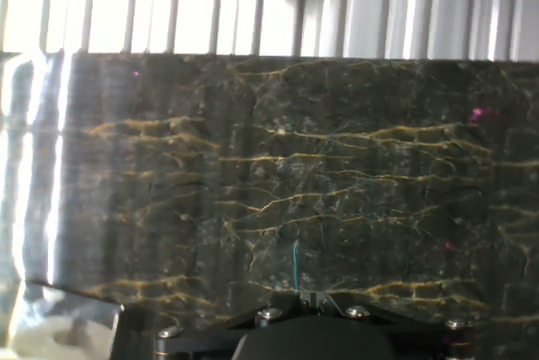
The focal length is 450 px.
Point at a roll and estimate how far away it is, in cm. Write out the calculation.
Pixel: (36, 343)
Edges: (11, 338), (112, 338)
Apparent size = 112 − 11 = 101 px
True size ≈ 9.5 cm
Depth = focal length × true size ÷ apparent size = 450 × 9.5 ÷ 101 = 42.3 cm
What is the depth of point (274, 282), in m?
0.429
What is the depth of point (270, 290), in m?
0.429
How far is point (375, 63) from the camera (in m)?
0.431
